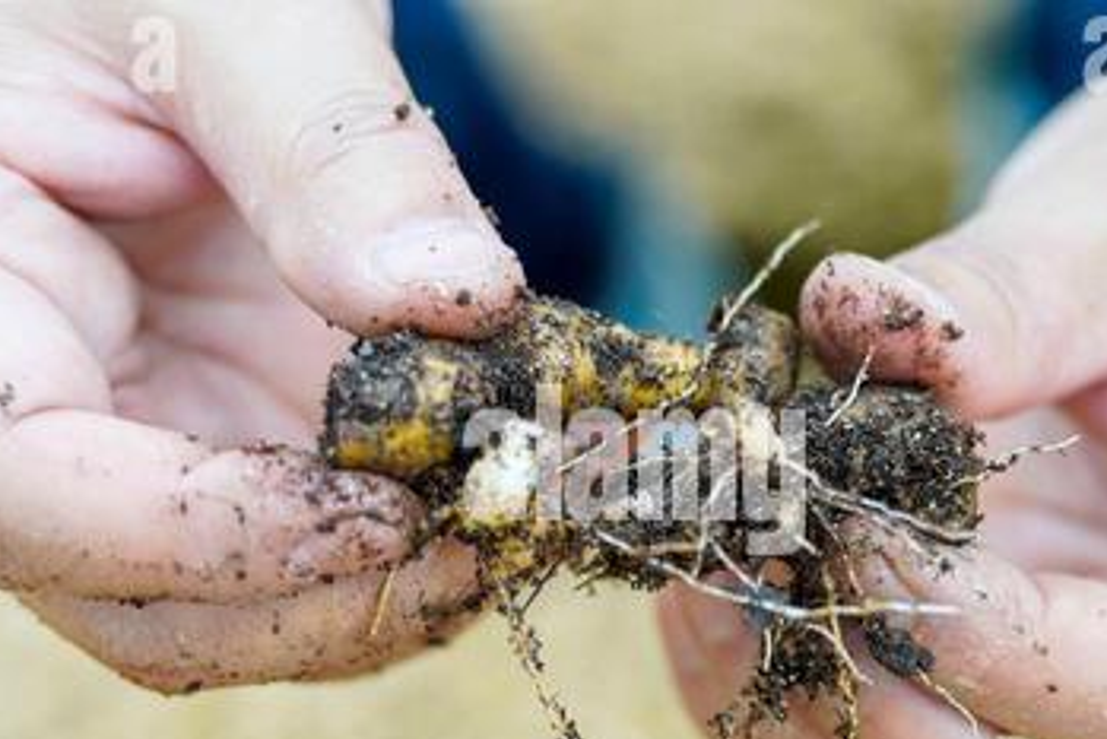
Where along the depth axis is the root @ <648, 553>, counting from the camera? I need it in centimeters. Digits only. 27.1
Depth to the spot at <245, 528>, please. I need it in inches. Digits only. 10.1
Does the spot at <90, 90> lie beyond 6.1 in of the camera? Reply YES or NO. YES
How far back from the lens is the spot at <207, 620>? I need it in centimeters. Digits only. 28.0
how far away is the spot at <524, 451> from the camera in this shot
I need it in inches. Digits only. 10.4
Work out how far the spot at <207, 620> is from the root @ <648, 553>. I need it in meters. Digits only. 0.049
